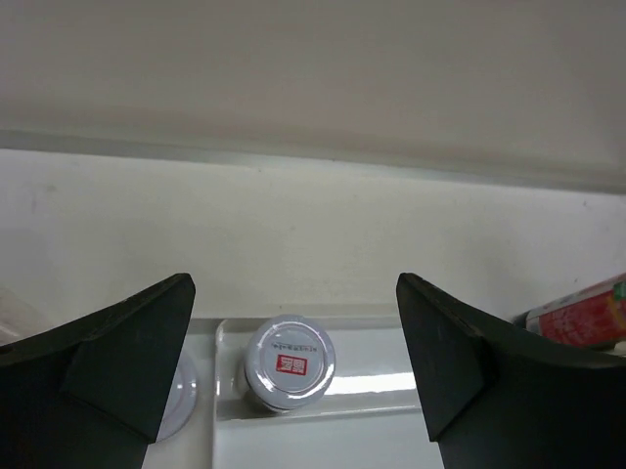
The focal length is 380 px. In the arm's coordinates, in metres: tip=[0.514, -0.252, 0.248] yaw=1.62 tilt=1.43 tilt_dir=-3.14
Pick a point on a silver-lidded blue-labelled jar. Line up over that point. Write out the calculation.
Silver-lidded blue-labelled jar: at (290, 352)
Where the gripper would land: (251, 357)
Offset right in the picture ~ 0.025 m
Offset up in the picture ~ 0.005 m
Picture right, in the arm's axes = (cos(yaw), sin(yaw)) = (cos(1.62), sin(1.62)) = (-0.049, 0.999)
Picture up, in the arm's axes = (-sin(yaw), cos(yaw)) = (-0.999, -0.049)
Move = offset right * picture right + offset up * picture up = 0.025 * (-0.049, 0.999) + 0.005 * (-0.999, -0.049) = (-0.006, 0.025) m
Goal = tip + move = (0.514, -0.252) + (-0.006, 0.025) = (0.508, -0.227) m
Length of the move = sqrt((-0.006)**2 + 0.025**2) = 0.026 m
Lined up already (within 0.02 m)? 0.026 >= 0.02, so no
